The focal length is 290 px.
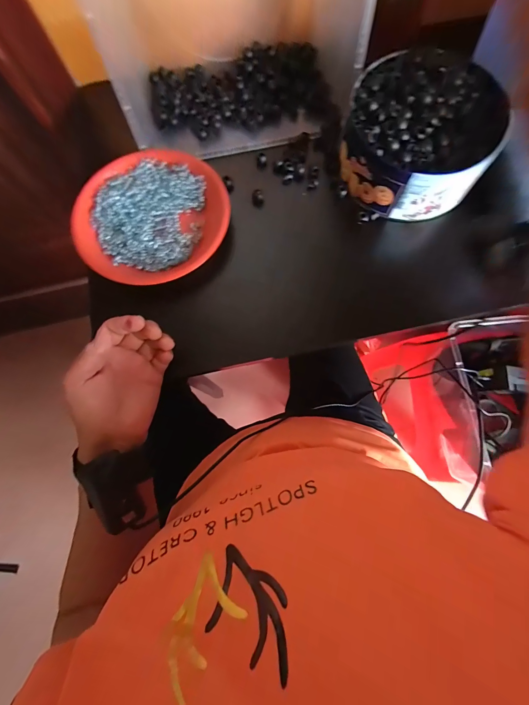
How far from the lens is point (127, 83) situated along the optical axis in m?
0.347

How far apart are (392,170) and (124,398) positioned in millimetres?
385

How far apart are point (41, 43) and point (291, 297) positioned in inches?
21.03

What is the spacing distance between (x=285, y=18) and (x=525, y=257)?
51.8cm

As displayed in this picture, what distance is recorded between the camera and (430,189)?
333 mm

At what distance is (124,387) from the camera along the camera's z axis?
28.7 cm

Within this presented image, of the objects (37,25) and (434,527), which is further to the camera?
(37,25)

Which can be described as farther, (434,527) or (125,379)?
(125,379)

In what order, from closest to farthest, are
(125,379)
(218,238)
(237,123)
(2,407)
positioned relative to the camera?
(125,379), (218,238), (237,123), (2,407)

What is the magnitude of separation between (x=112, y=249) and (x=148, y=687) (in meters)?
0.407

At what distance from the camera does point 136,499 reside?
262 millimetres

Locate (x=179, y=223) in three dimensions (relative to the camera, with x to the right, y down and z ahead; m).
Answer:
(-0.112, -0.171, 0.385)

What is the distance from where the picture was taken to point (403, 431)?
2.227ft

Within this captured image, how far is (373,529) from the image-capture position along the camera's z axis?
0.625 ft

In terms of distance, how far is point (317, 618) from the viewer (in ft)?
0.542

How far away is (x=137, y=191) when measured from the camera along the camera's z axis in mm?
384

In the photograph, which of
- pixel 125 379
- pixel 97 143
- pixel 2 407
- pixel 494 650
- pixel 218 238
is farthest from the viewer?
pixel 2 407

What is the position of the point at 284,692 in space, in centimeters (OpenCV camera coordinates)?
(1.0, 16.9, 14.5)

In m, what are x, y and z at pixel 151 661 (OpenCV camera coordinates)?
(-0.066, 0.181, 0.170)

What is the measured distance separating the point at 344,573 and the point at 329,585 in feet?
0.038

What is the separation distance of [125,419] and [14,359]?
133.4 centimetres

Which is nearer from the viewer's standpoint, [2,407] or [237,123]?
[237,123]

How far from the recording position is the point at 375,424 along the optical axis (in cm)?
47.7
